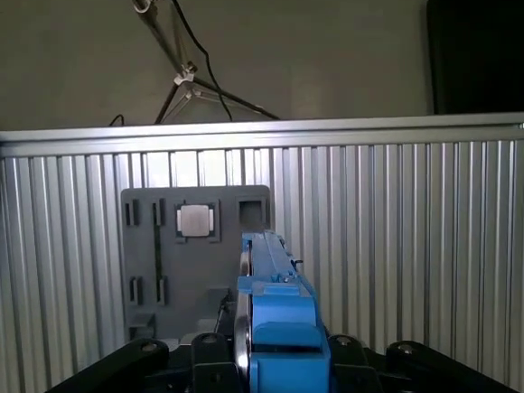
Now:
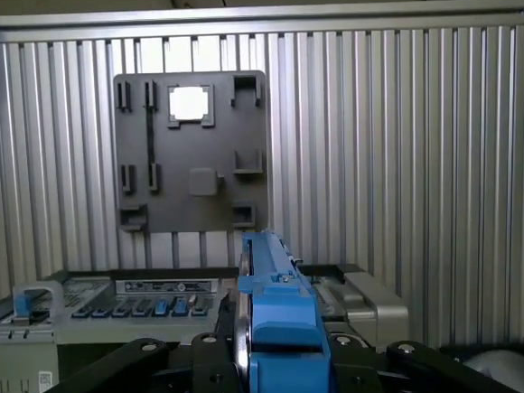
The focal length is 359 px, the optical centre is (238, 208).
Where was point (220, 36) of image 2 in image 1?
[226, 150]
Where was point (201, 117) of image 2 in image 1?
[207, 234]
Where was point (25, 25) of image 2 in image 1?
[34, 139]
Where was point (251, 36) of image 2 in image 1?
[256, 150]
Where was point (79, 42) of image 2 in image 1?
[86, 156]
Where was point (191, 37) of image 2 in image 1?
[197, 151]
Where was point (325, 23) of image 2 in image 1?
[329, 137]
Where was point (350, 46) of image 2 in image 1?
[354, 160]
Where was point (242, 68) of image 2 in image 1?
[247, 182]
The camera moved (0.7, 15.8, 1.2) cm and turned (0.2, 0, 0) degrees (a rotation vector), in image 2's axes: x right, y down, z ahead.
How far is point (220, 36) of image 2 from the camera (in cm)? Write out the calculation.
In image 1: (226, 150)
Lens distortion: small
Corrected for the turn = (226, 150) rotated by (-0.2, 0, 0) degrees = (226, 151)
Parallax in y = 151 − 36 = 115 px
Pixels from centre = 151 − 208 = -57 px
Depth = (focal length × move down − pixels from centre × move ahead) ÷ parallax = (359 × 15.8 − (-57) × 1.2) ÷ 115 = (5672.2 − (-68.4)) ÷ 115 = 5740.6 ÷ 115 = 49.9 cm
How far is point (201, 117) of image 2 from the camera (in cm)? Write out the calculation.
In image 1: (207, 234)
Lens distortion: small
Corrected for the turn = (207, 234) rotated by (-0.2, 0, 0) degrees = (207, 235)
Parallax in y = 235 − 117 = 118 px
Pixels from centre = 235 − 208 = 27 px
Depth = (focal length × move down − pixels from centre × move ahead) ÷ parallax = (359 × 15.8 − 27 × 1.2) ÷ 118 = (5672.2 − 32.4) ÷ 118 = 5639.8 ÷ 118 = 47.8 cm
